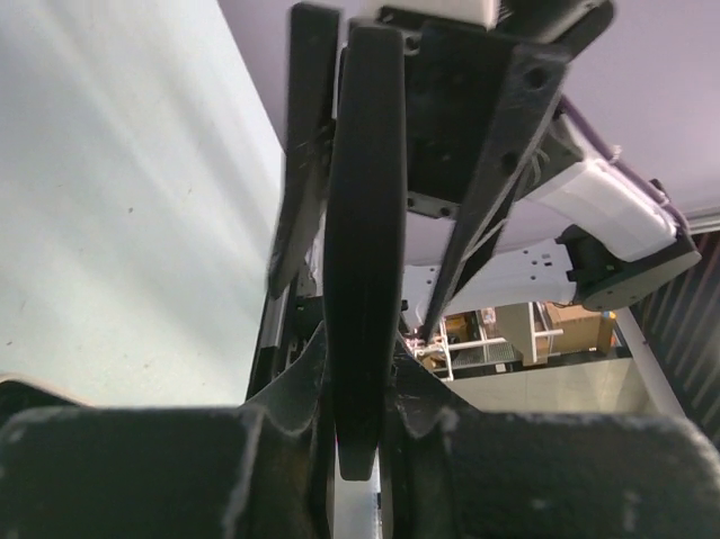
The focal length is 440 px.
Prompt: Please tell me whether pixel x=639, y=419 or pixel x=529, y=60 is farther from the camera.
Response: pixel x=529, y=60

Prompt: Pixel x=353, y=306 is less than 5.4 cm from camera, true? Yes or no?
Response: no

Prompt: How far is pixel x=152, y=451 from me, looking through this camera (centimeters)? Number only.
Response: 3.2

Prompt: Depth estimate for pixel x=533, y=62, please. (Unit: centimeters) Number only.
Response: 16.6

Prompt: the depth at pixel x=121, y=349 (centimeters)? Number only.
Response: 27.9

